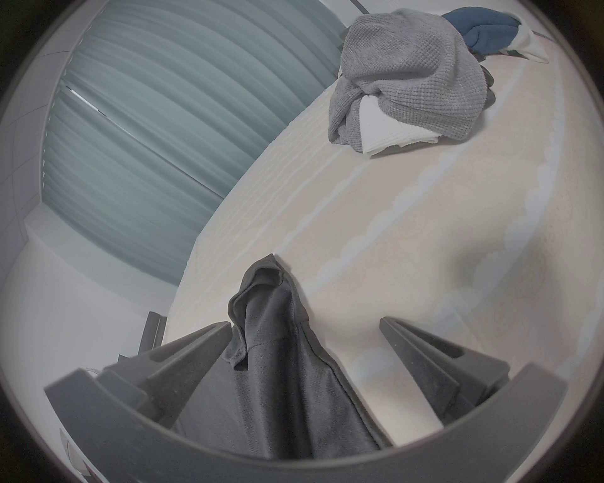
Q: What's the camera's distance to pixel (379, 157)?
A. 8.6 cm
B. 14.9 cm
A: B.
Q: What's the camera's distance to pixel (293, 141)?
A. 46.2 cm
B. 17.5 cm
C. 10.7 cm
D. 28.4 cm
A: A.
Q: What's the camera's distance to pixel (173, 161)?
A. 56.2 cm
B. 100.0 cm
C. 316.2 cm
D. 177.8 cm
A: B.
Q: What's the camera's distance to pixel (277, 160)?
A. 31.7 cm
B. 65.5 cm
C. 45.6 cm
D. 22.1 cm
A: C.
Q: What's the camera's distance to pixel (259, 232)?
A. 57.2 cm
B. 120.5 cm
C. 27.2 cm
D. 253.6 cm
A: C.
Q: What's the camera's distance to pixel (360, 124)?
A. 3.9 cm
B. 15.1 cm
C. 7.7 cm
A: B.
